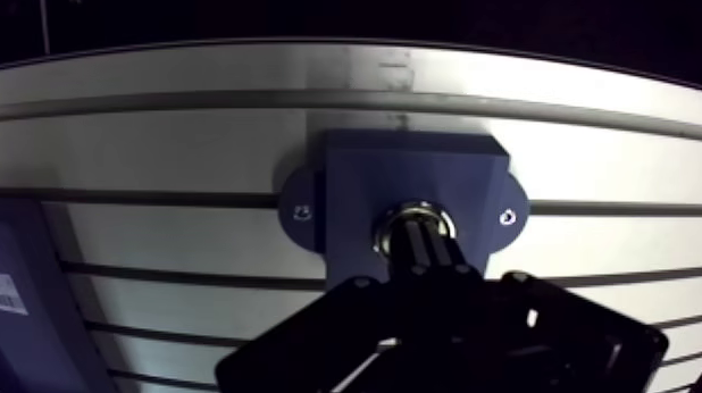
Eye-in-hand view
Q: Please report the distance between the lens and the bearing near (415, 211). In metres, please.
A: Roughly 0.175 meters.
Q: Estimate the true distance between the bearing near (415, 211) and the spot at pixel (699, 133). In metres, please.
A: Roughly 0.184 meters.
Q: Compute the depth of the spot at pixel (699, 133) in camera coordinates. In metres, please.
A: Roughly 0.193 meters.
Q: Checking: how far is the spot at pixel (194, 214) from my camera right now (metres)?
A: Roughly 0.208 meters.
